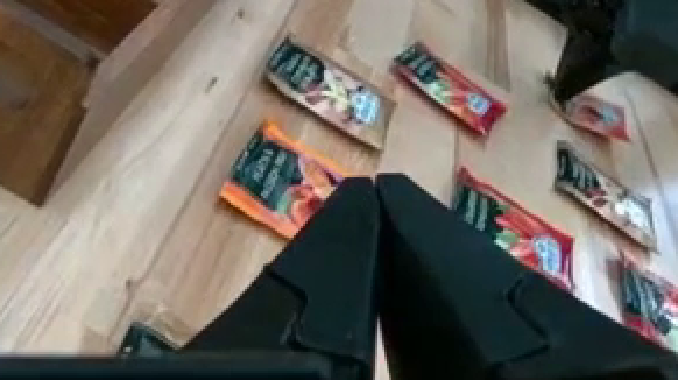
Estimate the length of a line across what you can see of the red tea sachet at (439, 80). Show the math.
Physical span ~ 7.6 cm
Endpoints: (402, 53), (496, 123)
Apparent span = sqrt((496 - 402)**2 + (123 - 53)**2) = 117 px
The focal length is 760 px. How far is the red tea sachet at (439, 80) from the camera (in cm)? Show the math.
Depth = focal length * physical span / apparent span = 760 * 7.6 / 117 = 49.4 cm
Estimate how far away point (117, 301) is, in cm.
25.1
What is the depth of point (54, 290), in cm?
24.3
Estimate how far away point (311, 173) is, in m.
0.35
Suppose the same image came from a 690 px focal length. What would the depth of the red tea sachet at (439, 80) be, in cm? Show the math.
Depth = focal length * physical span / apparent span = 690 * 7.6 / 117 = 44.8 cm
